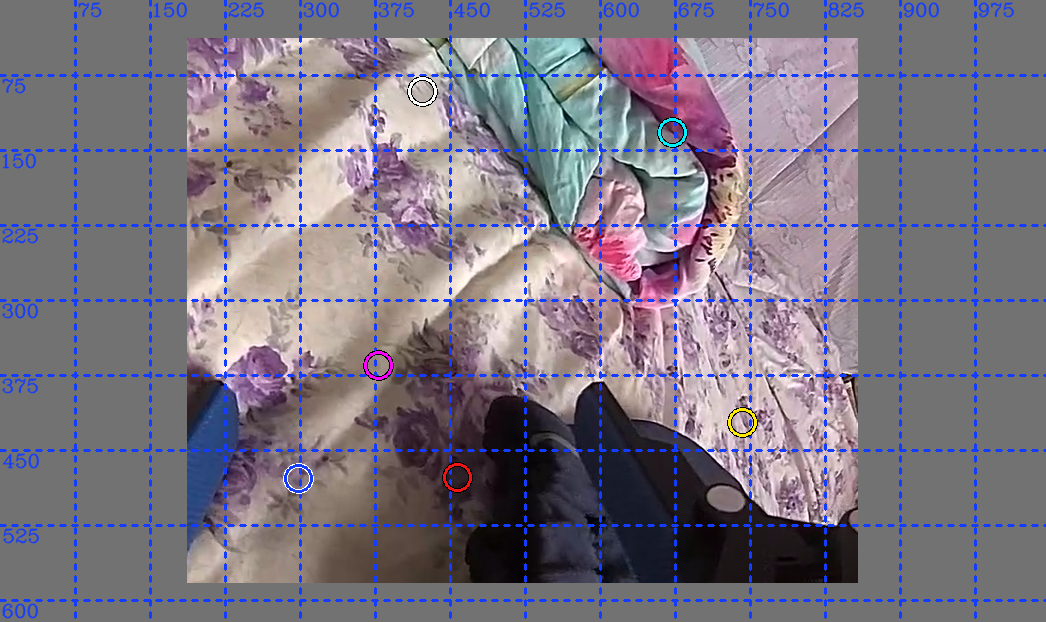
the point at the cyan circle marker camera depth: 27.3 cm
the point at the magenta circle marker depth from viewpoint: 13.9 cm
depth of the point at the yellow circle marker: 56.4 cm
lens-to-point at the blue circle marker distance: 10.6 cm
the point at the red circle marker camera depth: 14.7 cm
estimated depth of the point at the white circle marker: 21.7 cm
